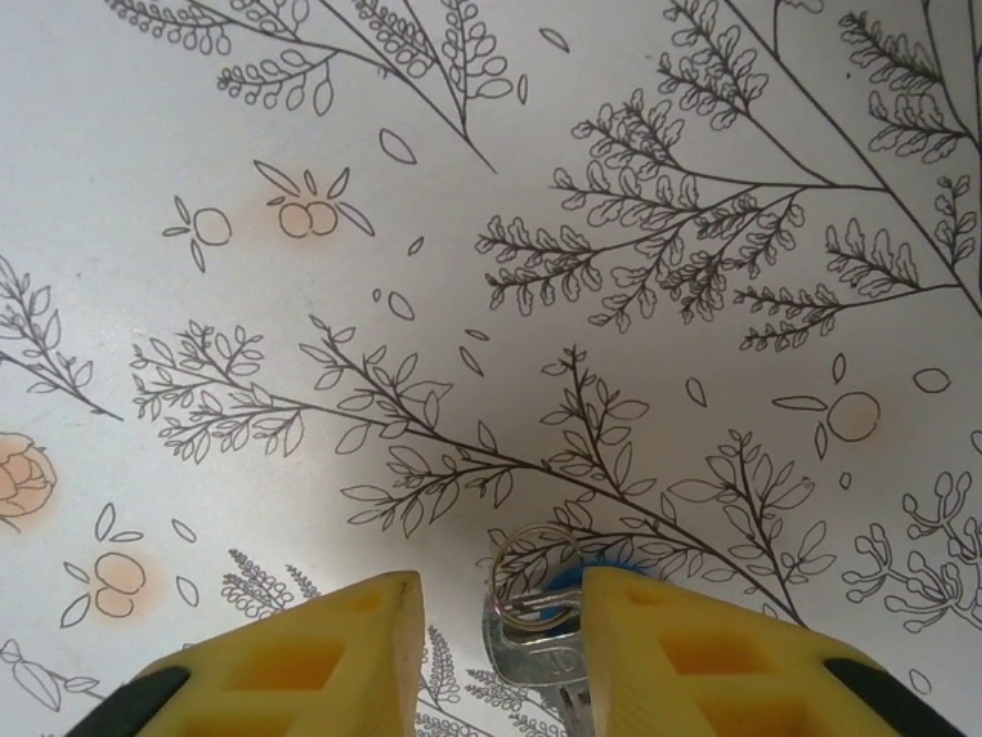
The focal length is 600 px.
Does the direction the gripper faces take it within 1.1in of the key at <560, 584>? Yes.
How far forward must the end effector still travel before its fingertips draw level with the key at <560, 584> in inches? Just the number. 0.5
